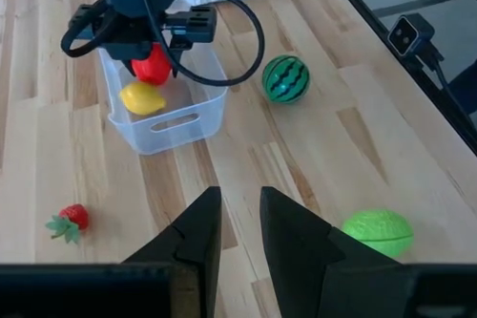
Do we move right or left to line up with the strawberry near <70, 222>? Left
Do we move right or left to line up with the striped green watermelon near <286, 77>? Right
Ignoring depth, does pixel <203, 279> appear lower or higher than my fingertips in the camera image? Lower
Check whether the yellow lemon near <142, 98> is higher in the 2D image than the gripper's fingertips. Yes
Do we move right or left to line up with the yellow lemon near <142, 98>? Left
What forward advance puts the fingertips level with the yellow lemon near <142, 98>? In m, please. 0.286 m
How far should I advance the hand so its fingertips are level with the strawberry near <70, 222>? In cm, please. 18.7 cm
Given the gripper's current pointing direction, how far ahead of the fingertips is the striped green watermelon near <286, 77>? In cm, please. 30.7 cm
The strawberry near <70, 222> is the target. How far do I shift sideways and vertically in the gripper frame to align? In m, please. Left: 0.170 m and down: 0.132 m
